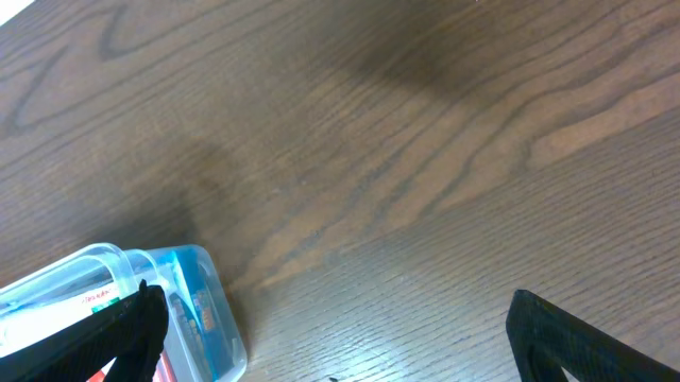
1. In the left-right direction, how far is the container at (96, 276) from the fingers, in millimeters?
155 mm left
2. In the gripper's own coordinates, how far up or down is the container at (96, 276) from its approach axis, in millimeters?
71 mm down
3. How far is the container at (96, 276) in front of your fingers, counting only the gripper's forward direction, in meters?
0.103 m
